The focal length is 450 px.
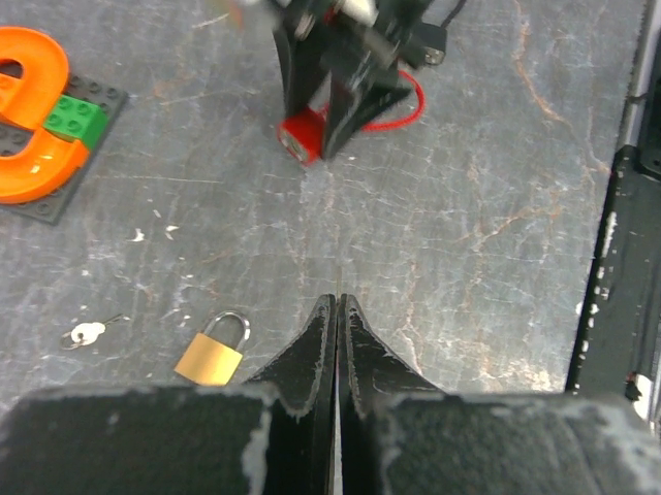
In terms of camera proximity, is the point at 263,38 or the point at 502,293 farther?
the point at 263,38

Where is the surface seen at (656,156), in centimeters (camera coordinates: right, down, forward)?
(30.3, -8.5, 40.3)

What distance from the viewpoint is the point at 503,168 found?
39.5 cm

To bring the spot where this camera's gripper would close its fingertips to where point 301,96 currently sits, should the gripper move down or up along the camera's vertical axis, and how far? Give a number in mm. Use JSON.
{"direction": "up", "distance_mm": 121}

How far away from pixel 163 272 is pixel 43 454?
329 millimetres

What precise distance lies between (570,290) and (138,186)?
0.363 meters

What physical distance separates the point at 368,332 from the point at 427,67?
0.380 m

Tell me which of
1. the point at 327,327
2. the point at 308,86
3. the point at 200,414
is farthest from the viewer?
the point at 308,86

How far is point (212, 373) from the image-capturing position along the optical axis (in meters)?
0.310

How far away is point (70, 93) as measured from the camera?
1.218 ft

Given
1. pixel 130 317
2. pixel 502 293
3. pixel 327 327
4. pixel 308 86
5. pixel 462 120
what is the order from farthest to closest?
pixel 462 120 → pixel 502 293 → pixel 130 317 → pixel 308 86 → pixel 327 327

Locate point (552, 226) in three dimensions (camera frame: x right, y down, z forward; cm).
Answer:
(19.2, -1.8, 38.1)

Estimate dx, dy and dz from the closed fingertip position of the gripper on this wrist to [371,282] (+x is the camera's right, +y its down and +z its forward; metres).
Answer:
(0.030, 0.008, 0.203)

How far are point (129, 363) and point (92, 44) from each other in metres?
0.285

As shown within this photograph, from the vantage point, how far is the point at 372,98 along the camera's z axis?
279mm

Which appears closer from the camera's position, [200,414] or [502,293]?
[200,414]

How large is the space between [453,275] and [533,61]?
246 millimetres

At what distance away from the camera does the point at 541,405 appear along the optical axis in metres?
0.033

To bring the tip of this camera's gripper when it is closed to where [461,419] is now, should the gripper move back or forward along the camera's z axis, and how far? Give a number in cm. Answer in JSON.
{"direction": "back", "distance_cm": 11.7}

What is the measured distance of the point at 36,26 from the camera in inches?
15.92

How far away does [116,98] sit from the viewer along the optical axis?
0.377 metres

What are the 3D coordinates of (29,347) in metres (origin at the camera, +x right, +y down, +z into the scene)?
(-0.212, 0.070, 0.318)

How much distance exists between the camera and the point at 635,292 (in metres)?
0.367

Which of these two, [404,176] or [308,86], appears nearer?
[308,86]

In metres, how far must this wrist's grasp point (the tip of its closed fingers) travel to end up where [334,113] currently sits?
0.159

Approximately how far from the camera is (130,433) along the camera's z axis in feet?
0.106
